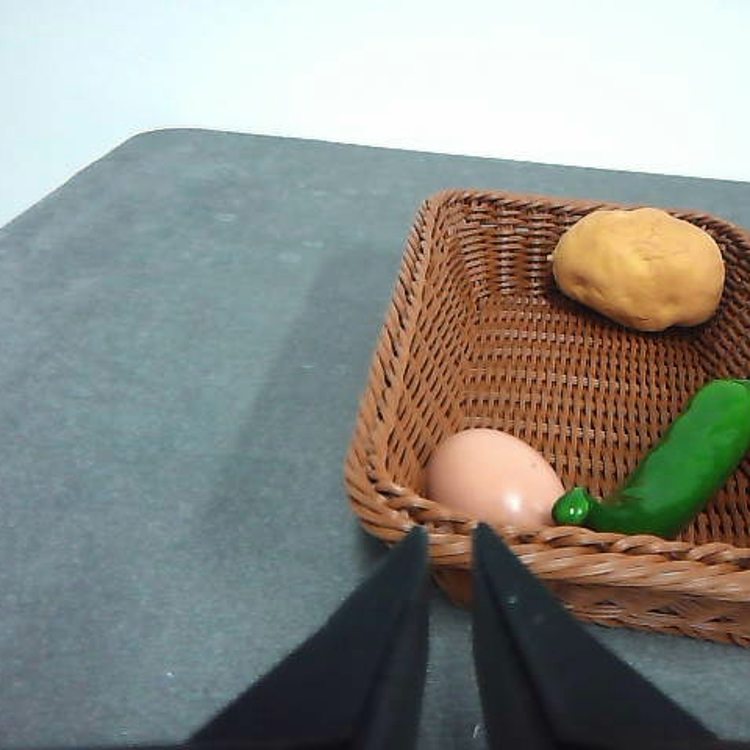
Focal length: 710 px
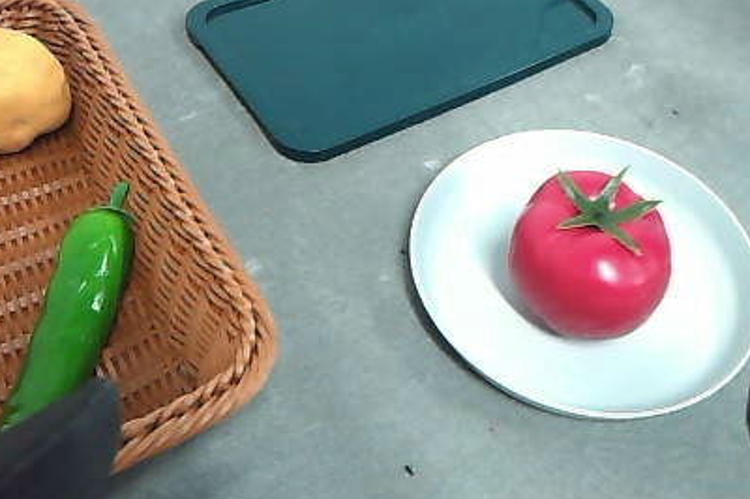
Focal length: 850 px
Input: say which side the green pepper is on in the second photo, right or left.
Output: left
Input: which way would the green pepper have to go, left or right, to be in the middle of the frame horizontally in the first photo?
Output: left
